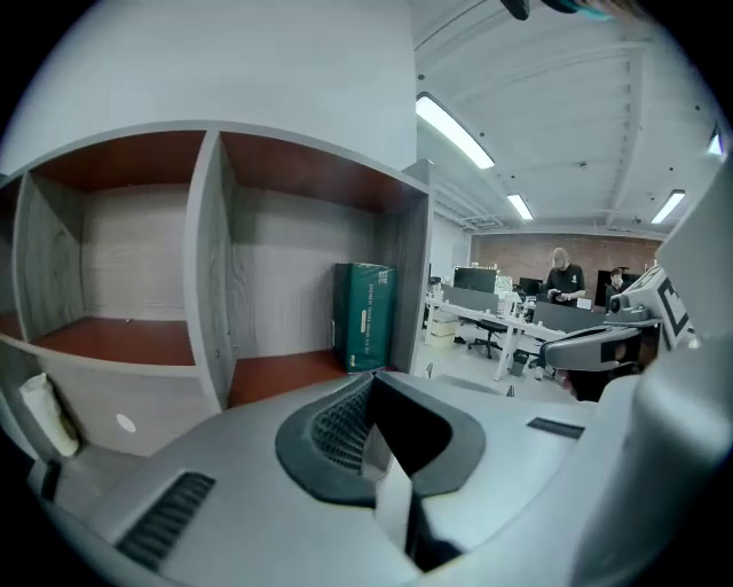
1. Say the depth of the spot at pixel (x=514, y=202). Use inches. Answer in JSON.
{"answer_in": 89.8}
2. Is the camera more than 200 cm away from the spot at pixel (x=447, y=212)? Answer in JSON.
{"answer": true}
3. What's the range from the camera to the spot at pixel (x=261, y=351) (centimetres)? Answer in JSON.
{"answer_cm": 25.3}
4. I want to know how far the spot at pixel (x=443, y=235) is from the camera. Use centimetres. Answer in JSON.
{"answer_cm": 411.9}
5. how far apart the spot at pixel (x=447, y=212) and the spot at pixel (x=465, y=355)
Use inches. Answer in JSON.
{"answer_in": 128.7}
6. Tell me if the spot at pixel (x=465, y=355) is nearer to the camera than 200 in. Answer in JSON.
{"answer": true}
